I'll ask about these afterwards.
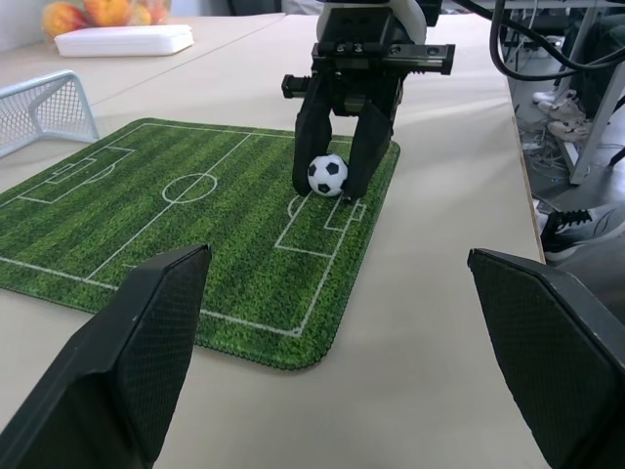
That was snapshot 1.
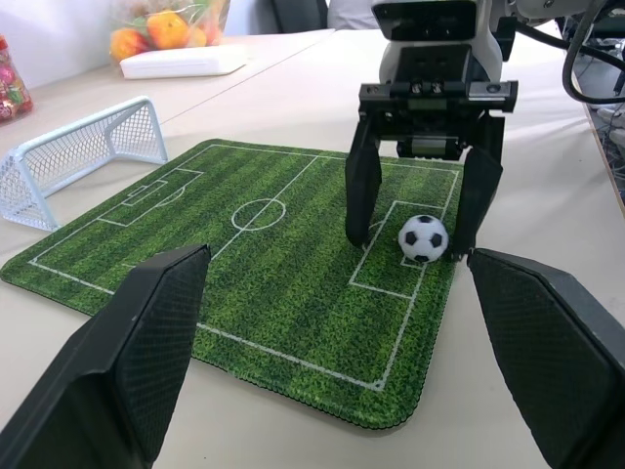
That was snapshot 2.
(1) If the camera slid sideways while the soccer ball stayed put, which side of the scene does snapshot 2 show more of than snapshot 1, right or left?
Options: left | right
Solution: left
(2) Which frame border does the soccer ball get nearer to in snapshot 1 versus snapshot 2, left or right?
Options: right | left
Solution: left
